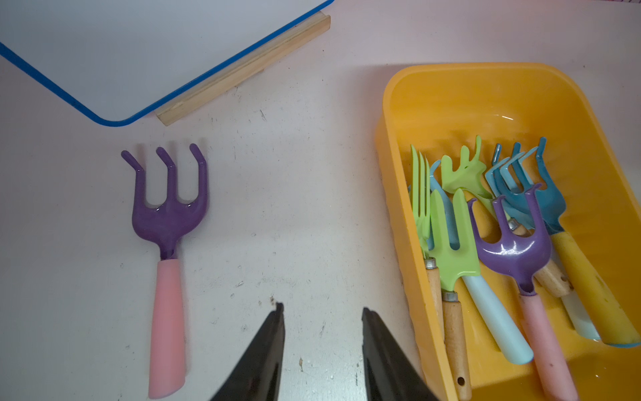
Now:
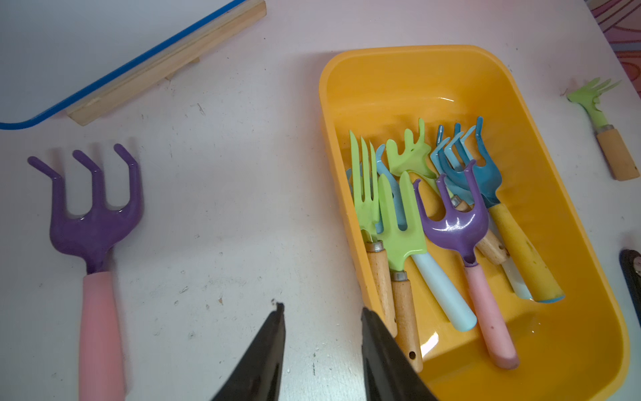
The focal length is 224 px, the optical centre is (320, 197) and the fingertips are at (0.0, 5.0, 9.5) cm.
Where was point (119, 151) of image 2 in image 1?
[193, 150]
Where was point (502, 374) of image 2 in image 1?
out of view
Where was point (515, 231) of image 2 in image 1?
[582, 263]
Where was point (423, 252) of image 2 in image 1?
[476, 275]
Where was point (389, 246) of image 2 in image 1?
[441, 264]
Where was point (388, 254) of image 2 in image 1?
[440, 272]
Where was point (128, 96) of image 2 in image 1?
[205, 101]
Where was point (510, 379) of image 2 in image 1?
out of view
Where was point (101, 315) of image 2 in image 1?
[170, 298]
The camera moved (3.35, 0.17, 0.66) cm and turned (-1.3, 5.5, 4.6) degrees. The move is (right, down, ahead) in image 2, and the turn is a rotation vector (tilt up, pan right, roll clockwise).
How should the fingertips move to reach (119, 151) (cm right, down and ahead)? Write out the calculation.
Same point in image 1: (193, 150)
Lens distortion: small
Without the rotation = (193, 150) rotated by (1.3, -5.5, -4.6) degrees = (158, 153)
Parallax in x = 158 - 119 = 39 px
Pixels from centre = 158 - 320 = -162 px
Depth = (focal length * move right - pixels from centre * move ahead) / parallax = (224 * 3.35 - (-162) * 0.66) / 39 = (750.4 - (-106.92)) / 39 = 857.32 / 39 = 22.0 cm
Right of the camera: about -19.8 cm
Down from the camera: about -4.2 cm
From the fingertips = (right, down, depth) - fingertips = (-19.8, -4.2, 22.0) - (0.0, 5.0, 9.5) = (-19.8, -9.2, 12.5) cm
Between the fingers? no
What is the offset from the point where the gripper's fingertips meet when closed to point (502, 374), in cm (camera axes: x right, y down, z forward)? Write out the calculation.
Same point in image 1: out of view, so can't triangulate
Depth by eye: about 22.8 cm
Right of the camera: about 18.6 cm
Down from the camera: about 16.9 cm
From the fingertips = (right, down, depth) - fingertips = (18.6, 16.9, 22.8) - (0.0, 5.0, 9.5) = (18.6, 11.9, 13.3) cm
Between the fingers? no
